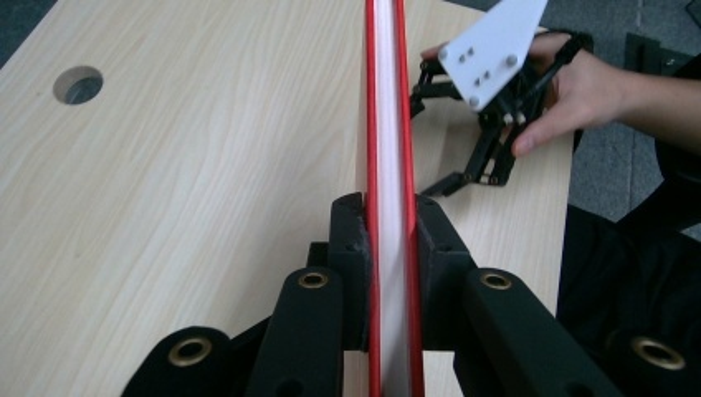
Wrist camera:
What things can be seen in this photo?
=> A black gripper holding a red-edged white object, a wooden table with a round hole, and a person's hand with another black device that has a white plate.
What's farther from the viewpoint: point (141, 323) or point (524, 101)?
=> Point (141, 323)
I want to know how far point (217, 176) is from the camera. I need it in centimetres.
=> 34.6 cm
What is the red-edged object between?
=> The two black gripper jaws
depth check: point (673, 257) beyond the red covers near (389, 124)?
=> Yes
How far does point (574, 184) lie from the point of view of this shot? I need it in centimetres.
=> 109.5 cm
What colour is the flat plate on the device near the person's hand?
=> The plate is white.
